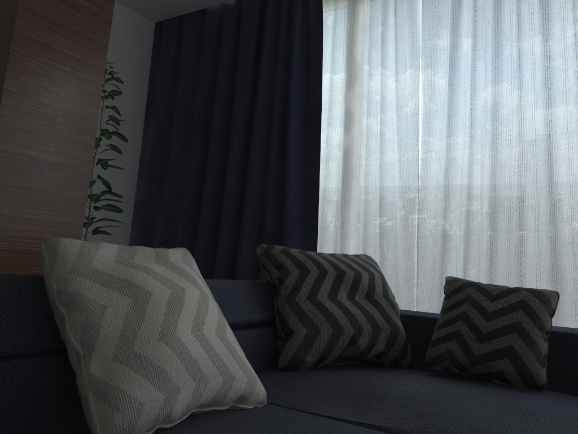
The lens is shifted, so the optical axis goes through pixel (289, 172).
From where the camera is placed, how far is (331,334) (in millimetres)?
1739

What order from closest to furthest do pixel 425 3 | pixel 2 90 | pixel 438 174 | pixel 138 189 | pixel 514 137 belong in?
pixel 2 90
pixel 514 137
pixel 438 174
pixel 425 3
pixel 138 189

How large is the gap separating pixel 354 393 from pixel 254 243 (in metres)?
1.85

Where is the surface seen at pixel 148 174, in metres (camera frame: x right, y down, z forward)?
(-1.08, 0.02, 3.81)

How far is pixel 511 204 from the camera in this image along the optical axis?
8.31 ft

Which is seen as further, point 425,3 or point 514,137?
point 425,3

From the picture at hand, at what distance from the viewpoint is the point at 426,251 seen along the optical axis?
8.85 feet

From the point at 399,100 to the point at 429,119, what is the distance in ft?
0.71

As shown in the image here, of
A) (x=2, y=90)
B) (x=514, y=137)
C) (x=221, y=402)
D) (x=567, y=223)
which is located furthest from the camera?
(x=514, y=137)

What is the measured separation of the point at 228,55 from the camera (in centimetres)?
362

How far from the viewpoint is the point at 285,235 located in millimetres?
3064

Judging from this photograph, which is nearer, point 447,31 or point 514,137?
point 514,137

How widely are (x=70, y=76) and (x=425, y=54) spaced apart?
6.30 ft

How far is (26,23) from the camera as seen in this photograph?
2.10m

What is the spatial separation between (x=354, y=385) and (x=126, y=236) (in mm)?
2718

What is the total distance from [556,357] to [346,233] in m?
1.36

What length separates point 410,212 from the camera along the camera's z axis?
2.78 meters

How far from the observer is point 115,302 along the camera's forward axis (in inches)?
41.1

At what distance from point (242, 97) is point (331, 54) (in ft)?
2.21

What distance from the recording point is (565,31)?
8.43 ft

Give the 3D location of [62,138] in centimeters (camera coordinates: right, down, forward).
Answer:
(-101, -15, 222)

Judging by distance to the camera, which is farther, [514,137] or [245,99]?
[245,99]

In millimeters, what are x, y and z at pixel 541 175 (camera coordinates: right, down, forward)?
(1258, 15, 2489)
